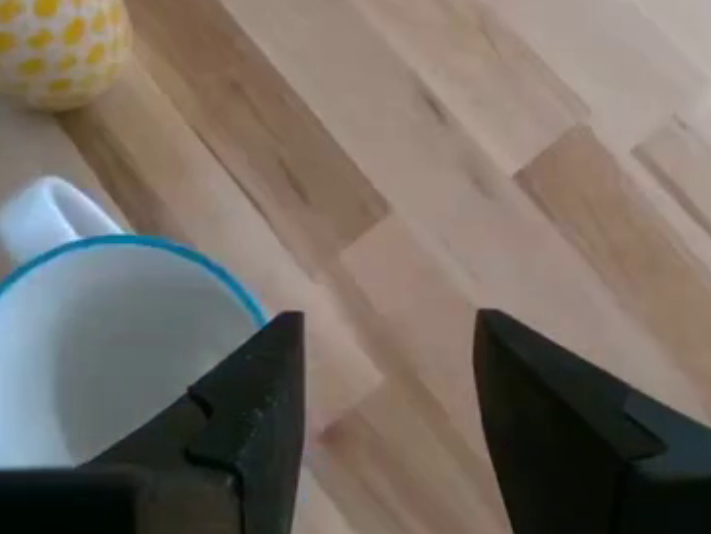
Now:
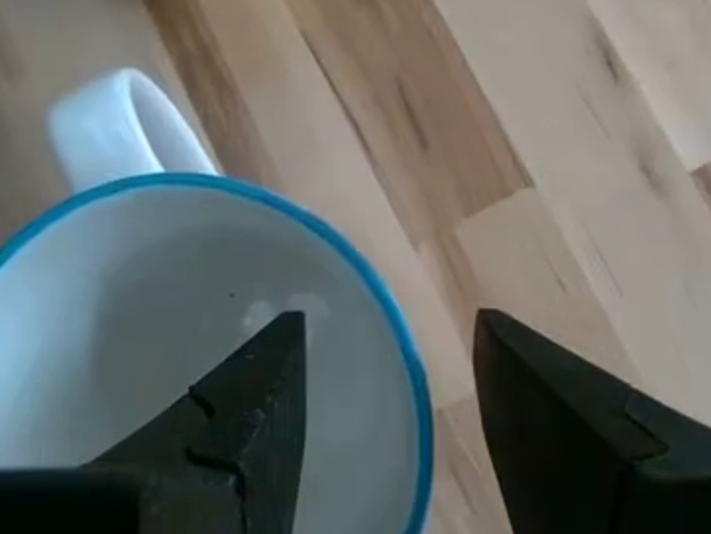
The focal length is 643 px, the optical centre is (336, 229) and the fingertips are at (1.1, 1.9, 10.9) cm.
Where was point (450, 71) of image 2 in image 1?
[313, 135]
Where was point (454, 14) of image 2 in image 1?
[308, 92]
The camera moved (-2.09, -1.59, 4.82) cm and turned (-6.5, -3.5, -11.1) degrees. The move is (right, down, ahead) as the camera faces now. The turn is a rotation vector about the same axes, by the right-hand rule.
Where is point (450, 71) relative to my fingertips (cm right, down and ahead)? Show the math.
Same point in image 1: (313, 135)
Lens distortion: small
Without the rotation = (313, 135) rotated by (6.5, 3.5, 11.1) degrees = (378, 60)
Disparity in x = 378 - 450 = -72 px
Pixels from centre = 378 - 336 = 42 px
Depth = (focal length * move right - pixels from centre * move ahead) / disparity = (643 * (-2.09) - 42 * 4.82) / (-72) = (-1343.87 - 202.44) / (-72) = -1546.31 / (-72) = 21.5 cm
Right of the camera = (x - centre x) * depth / focal length = (450 - 336) * 21.5 / 643 = 3.8 cm
Down from the camera = (y - centre y) * depth / focal length = (71 - 229) * 21.5 / 643 = -5.3 cm
From the fingertips = (right, down, depth) - fingertips = (3.8, -5.3, 21.5) - (1.1, 1.9, 10.9) = (2.7, -7.2, 10.6) cm
Would closing now pinch that exact spot? no
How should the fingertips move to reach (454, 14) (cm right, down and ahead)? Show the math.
Same point in image 1: (308, 92)
Lens distortion: small
Without the rotation = (308, 92) rotated by (6.5, 3.5, 11.1) degrees = (382, 15)
Disparity in x = 382 - 454 = -72 px
Pixels from centre = 382 - 336 = 46 px
Depth = (focal length * move right - pixels from centre * move ahead) / disparity = (643 * (-2.09) - 46 * 4.82) / (-72) = (-1343.87 - 221.72) / (-72) = -1565.59 / (-72) = 21.7 cm
Right of the camera = (x - centre x) * depth / focal length = (454 - 336) * 21.7 / 643 = 4.0 cm
Down from the camera = (y - centre y) * depth / focal length = (14 - 229) * 21.7 / 643 = -7.3 cm
From the fingertips = (right, down, depth) - fingertips = (4.0, -7.3, 21.7) - (1.1, 1.9, 10.9) = (2.9, -9.2, 10.8) cm
Would closing now pinch that exact spot? no
